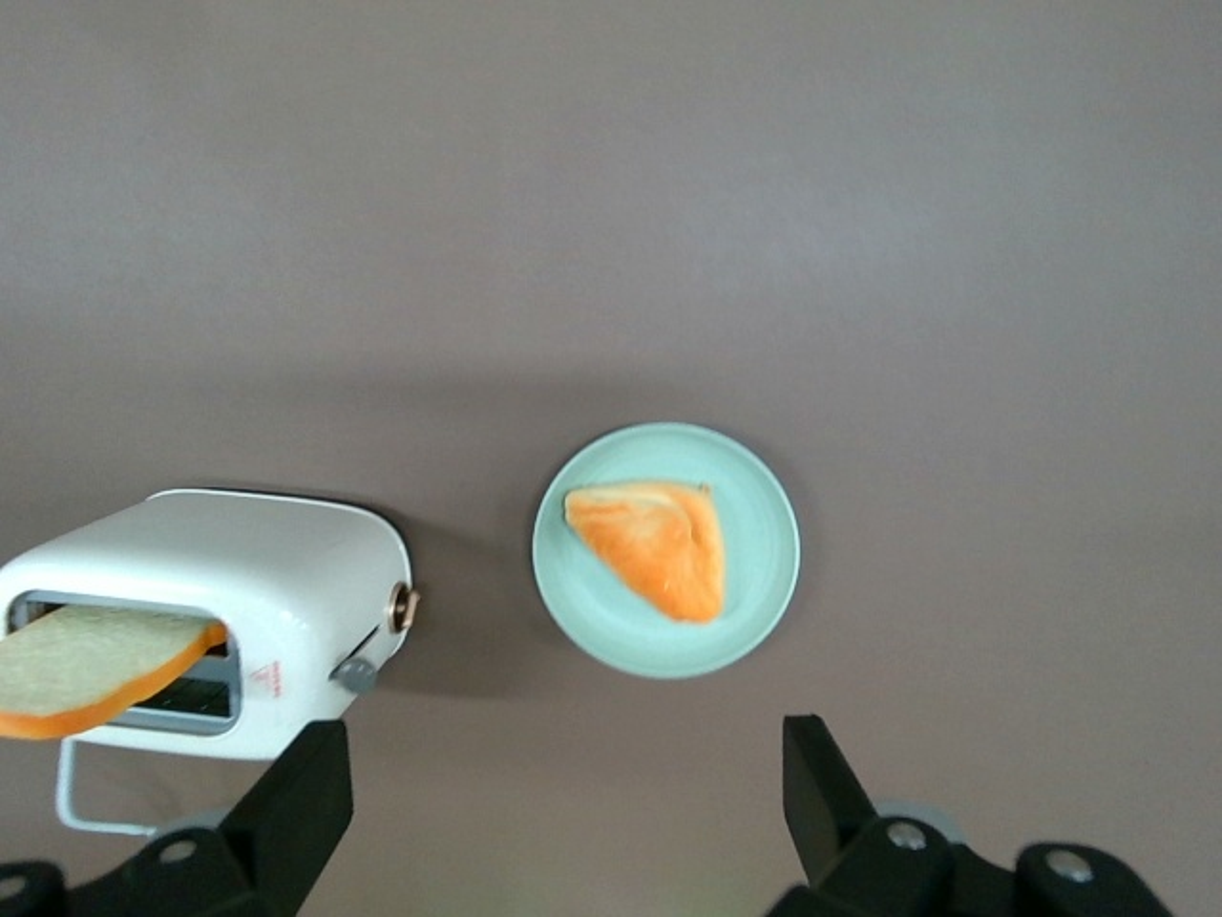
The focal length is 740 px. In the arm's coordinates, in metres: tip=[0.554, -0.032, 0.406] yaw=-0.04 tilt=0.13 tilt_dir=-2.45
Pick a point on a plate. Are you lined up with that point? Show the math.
Plate: pixel (755, 595)
Going straight down, the gripper lands at: (660, 415)
Offset right in the picture ≈ 0.072 m
Offset up in the picture ≈ -0.138 m
Picture right, in the arm's axes = (cos(yaw), sin(yaw)) = (cos(-0.04), sin(-0.04)) = (0.999, -0.040)
Picture up, in the arm's axes = (-sin(yaw), cos(yaw)) = (0.040, 0.999)
Move = offset right × picture right + offset up × picture up = 0.072 × (0.999, -0.040) + (-0.138) × (0.040, 0.999) = (0.066, -0.141) m
Goal = tip + move = (0.554, -0.032) + (0.066, -0.141) = (0.620, -0.173) m
Distance to move = √(0.066² + (-0.141)²) = 0.156 m
Lined up (within 0.02 m)? 0.156 ≥ 0.02, so no
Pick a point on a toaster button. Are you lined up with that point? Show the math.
Toaster button: pixel (358, 669)
Going straight down, the gripper lands at: (660, 415)
Offset right in the picture ≈ -0.181 m
Offset up in the picture ≈ -0.135 m
Picture right, in the arm's axes = (cos(yaw), sin(yaw)) = (cos(-0.04), sin(-0.04)) = (0.999, -0.040)
Picture up, in the arm's axes = (-sin(yaw), cos(yaw)) = (0.040, 0.999)
Move = offset right × picture right + offset up × picture up = -0.181 × (0.999, -0.040) + (-0.135) × (0.040, 0.999) = (-0.186, -0.128) m
Goal = tip + move = (0.554, -0.032) + (-0.186, -0.128) = (0.368, -0.160) m
Distance to move = √((-0.186)² + (-0.128)²) = 0.226 m
Lined up (within 0.02 m)? 0.226 ≥ 0.02, so no
